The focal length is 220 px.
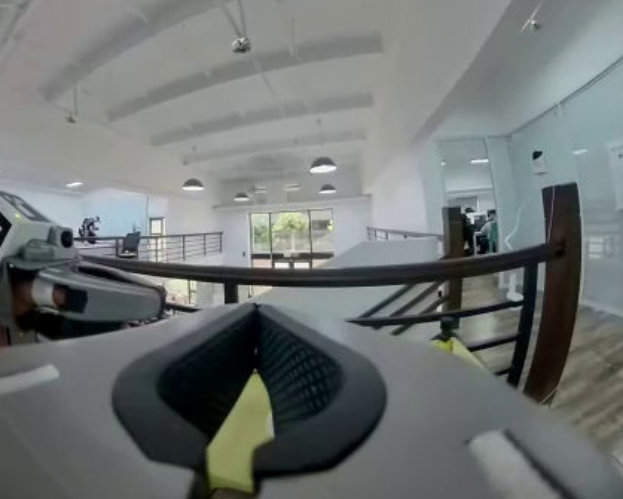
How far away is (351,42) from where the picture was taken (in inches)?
96.14

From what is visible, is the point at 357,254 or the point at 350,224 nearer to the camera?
the point at 357,254

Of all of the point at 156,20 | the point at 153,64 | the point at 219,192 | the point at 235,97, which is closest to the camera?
the point at 156,20

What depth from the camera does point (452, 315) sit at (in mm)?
958

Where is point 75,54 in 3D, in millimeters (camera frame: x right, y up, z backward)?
(-3058, 2454, -1174)

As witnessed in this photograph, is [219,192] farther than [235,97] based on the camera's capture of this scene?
Yes

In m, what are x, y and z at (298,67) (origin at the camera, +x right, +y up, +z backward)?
(-0.083, 2.756, -2.752)

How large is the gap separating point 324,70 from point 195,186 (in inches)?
143.19

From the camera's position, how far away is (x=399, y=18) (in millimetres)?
1789

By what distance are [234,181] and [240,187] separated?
0.262 metres

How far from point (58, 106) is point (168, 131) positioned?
255.0 centimetres

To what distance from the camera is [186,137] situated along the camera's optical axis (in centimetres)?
415.9

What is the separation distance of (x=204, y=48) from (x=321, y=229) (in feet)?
16.527

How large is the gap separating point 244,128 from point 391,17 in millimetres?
3520

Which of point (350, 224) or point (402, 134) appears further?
point (350, 224)

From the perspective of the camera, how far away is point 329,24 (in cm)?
204.8

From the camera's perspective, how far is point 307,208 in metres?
6.161

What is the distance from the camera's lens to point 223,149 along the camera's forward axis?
199.89 inches

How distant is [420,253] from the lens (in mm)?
2337

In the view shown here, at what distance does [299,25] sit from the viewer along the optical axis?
6.615 feet

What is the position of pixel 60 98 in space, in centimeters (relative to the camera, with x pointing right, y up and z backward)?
(-402.3, 224.9, -165.5)

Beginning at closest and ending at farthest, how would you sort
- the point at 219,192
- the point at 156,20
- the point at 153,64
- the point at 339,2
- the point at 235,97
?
the point at 156,20
the point at 339,2
the point at 153,64
the point at 235,97
the point at 219,192

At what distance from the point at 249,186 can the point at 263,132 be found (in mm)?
1875
